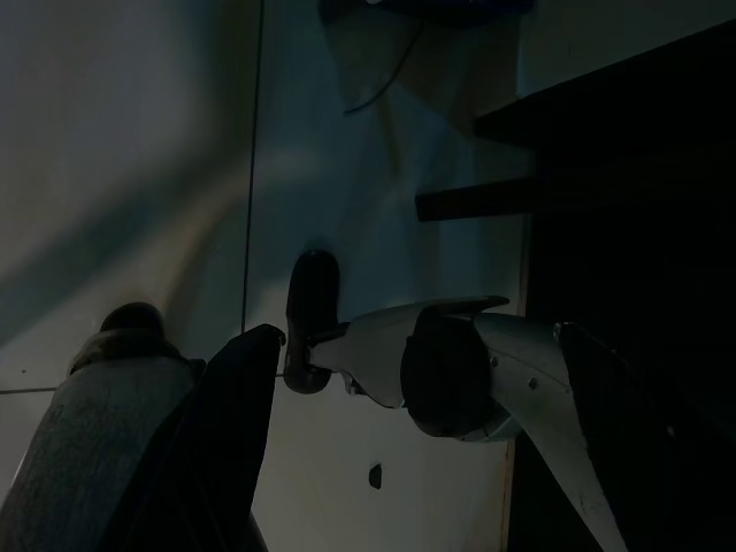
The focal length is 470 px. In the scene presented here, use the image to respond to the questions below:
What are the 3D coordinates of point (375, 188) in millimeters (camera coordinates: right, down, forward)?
(3, -123, 665)

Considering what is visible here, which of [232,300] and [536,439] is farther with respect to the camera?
[232,300]

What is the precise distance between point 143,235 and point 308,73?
0.928 ft

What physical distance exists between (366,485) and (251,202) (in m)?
0.46

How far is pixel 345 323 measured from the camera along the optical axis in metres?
0.51

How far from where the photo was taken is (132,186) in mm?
514

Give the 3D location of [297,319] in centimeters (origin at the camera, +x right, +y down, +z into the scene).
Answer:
(-9.4, 5.5, 58.7)

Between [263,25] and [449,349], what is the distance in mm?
466

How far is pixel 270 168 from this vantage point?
587 mm

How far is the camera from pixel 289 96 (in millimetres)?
585

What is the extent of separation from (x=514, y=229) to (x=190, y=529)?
32.44 inches

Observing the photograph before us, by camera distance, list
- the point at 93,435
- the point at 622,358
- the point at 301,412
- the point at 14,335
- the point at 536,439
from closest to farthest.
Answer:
the point at 622,358
the point at 93,435
the point at 536,439
the point at 14,335
the point at 301,412

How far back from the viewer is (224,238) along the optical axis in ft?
1.87

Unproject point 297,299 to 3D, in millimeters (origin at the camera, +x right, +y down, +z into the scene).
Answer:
(-95, 31, 592)

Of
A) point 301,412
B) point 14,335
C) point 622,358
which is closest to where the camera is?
point 622,358

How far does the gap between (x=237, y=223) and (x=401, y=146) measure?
0.26 metres

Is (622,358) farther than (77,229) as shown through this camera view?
No

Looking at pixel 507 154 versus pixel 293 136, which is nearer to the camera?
pixel 293 136

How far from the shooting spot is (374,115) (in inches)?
25.52

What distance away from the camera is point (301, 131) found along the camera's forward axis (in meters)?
0.60

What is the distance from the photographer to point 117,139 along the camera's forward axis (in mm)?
502

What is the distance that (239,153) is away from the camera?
56.2cm

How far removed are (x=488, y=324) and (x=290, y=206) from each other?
37.7cm
